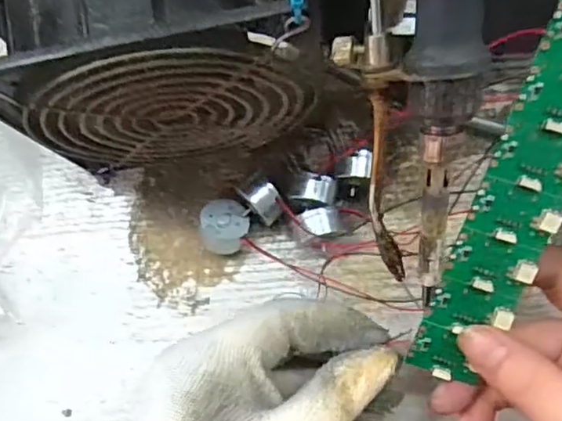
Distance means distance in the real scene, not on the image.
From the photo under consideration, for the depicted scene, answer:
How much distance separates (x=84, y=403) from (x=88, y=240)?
0.275 feet

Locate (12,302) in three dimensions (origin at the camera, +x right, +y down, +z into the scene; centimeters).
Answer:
(-14.1, 4.9, 29.3)

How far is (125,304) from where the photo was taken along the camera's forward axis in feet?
0.94

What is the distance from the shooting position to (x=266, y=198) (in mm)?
274

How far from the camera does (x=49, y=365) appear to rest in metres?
0.28

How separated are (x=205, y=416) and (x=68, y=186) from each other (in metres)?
0.16

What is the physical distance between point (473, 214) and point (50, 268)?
0.21m

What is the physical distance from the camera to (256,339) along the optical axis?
0.694ft

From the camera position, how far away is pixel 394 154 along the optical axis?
29.5 cm

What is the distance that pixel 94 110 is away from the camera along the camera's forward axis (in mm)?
222

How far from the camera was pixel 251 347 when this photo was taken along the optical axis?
21.0 cm

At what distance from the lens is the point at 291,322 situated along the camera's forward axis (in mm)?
217

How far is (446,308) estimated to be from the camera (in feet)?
0.74

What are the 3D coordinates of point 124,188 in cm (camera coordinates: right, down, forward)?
(-8.2, -0.9, 30.3)

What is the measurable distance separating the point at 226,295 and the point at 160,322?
0.04 meters

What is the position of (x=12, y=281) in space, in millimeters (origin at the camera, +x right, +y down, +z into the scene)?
(-142, 39, 296)
